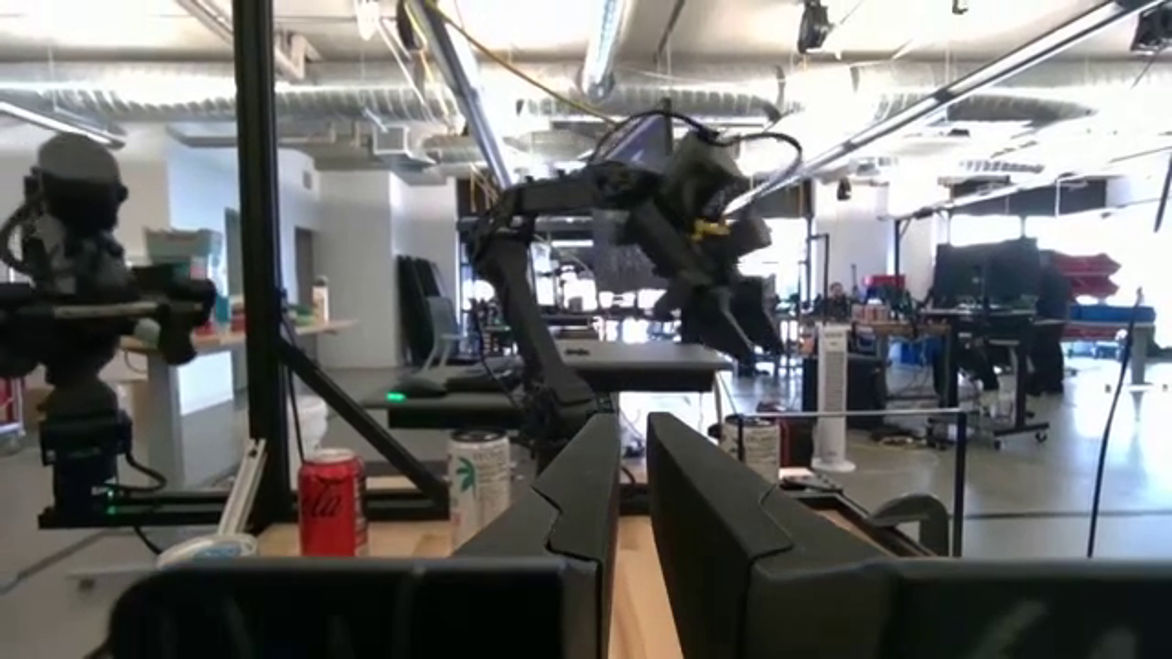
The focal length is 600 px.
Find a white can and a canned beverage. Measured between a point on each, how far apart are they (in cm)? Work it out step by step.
White can: pixel (478, 464), depth ≈ 53.3 cm
Canned beverage: pixel (332, 476), depth ≈ 57.1 cm
Gap across the image ≈ 15.0 cm
Depth gap = 57.1 − 53.3 = 3.8 cm
Straight-line distance = √(gap across the image² + depth gap²) = √(15.0² + 3.8²) = 15.5 cm
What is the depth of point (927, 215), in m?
5.157
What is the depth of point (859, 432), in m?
4.777
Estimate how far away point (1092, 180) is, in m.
5.089
